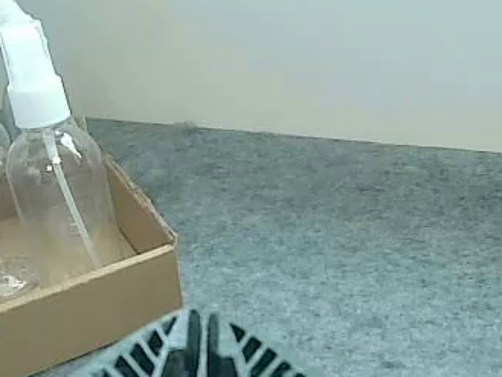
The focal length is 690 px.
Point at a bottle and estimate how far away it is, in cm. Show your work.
Pixel: (57, 171)
Endpoints: (8, 160), (89, 136)
Size in pixels = sqrt((89 - 8)^2 + (160 - 136)^2) = 84 px
Real size: about 3.6 cm
Distance = focal length * real size / size in pixels = 690 * 3.6 / 84 = 29.6 cm
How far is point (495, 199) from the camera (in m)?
0.399
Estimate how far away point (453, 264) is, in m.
0.350
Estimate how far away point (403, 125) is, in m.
0.463
